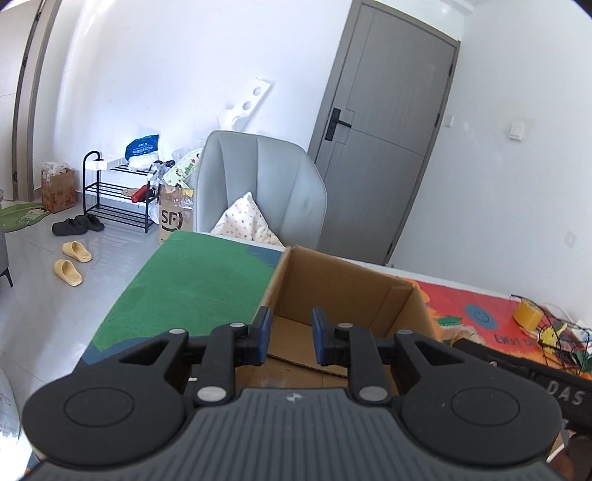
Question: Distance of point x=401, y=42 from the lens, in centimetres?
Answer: 140.5 cm

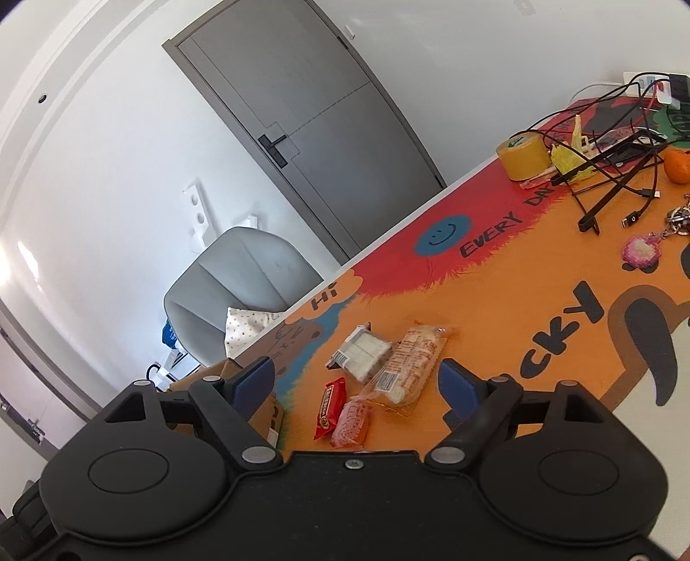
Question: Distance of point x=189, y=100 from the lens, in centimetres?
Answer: 148.0 cm

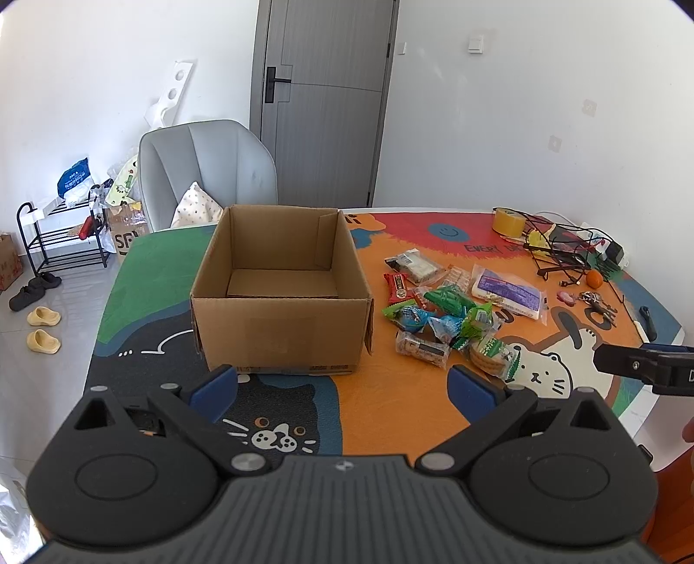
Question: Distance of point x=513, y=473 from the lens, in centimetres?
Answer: 5.1 cm

